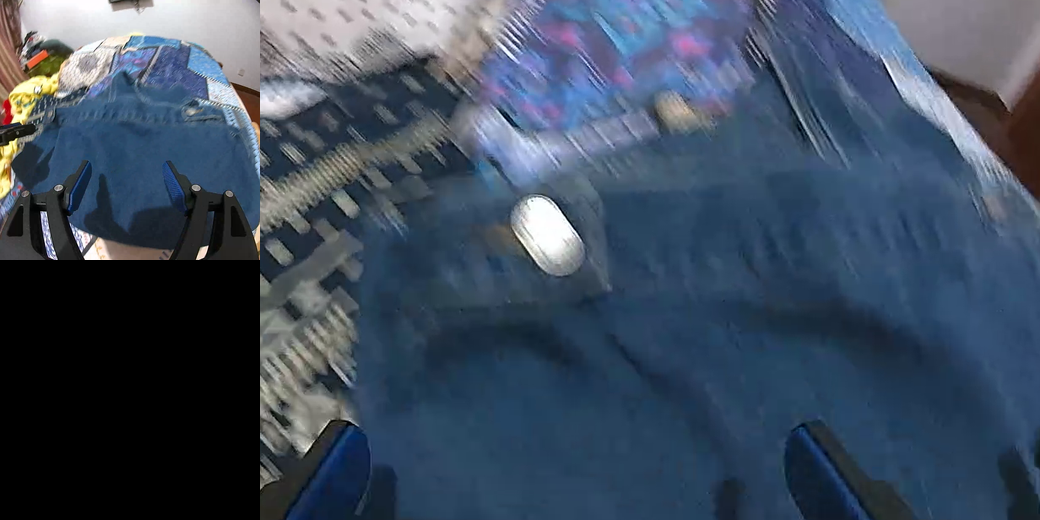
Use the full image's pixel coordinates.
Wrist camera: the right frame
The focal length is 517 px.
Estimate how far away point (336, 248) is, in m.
0.233
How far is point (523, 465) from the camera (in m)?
0.161
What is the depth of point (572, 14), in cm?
36.4
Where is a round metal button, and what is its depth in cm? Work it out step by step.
Pixel: (548, 237)
Edges: (525, 251), (569, 220)
Apparent size = √((569 − 525)² + (251 − 220)²) = 54 px
Actual size ≈ 1.9 cm
Distance from the camera = focal length × actual size / apparent size = 517 × 1.9 / 54 = 18.2 cm
